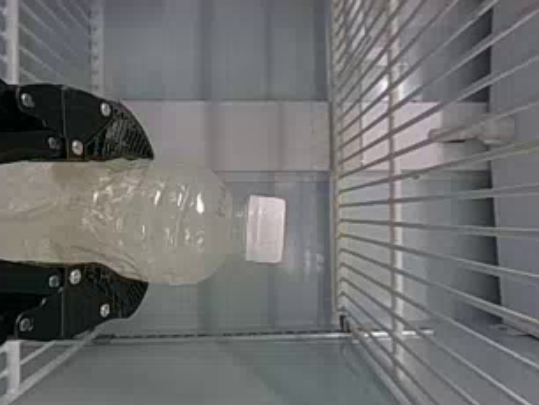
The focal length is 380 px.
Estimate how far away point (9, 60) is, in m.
0.265
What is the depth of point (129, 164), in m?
0.157
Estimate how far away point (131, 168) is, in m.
0.155
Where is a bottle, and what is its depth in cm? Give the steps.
Pixel: (147, 217)
Edge pixels: (115, 270), (125, 161)
Size in pixels = √((125 − 115)² + (270 − 161)²) = 109 px
Actual size ≈ 4.4 cm
Distance = focal length × actual size / size in pixels = 380 × 4.4 / 109 = 15.3 cm
